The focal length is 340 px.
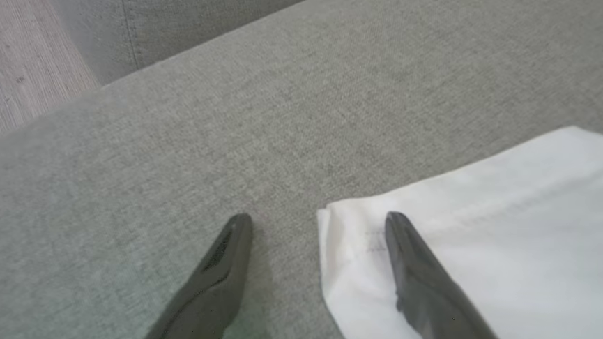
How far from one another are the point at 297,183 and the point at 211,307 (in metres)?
0.068

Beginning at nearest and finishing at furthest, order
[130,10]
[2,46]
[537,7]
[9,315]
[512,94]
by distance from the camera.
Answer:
[9,315] < [512,94] < [537,7] < [130,10] < [2,46]

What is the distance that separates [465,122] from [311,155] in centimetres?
6.5

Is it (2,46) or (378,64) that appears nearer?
(378,64)

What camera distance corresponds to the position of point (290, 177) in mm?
148

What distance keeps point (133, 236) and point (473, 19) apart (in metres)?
0.180

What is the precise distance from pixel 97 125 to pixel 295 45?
0.104 m

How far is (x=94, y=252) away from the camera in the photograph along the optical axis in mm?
139

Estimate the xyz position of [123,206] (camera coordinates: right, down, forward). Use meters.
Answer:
(-0.080, 0.017, 0.155)

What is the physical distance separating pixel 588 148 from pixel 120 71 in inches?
11.93

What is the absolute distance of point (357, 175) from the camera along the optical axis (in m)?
0.152

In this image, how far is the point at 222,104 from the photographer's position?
0.496 feet

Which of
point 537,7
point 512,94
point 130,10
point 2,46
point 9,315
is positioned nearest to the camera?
point 9,315

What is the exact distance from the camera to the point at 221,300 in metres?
0.098

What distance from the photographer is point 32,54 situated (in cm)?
56.8

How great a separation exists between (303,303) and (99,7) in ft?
0.797

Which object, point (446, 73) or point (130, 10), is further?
point (130, 10)

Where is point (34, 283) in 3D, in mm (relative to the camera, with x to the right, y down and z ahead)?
(-97, 41, 121)

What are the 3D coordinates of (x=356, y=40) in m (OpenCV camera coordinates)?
(0.025, -0.058, 0.155)

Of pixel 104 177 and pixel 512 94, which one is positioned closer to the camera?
pixel 512 94

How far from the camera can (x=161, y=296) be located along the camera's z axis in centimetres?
12.7

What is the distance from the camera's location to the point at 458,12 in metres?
0.159

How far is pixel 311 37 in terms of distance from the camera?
0.160 metres
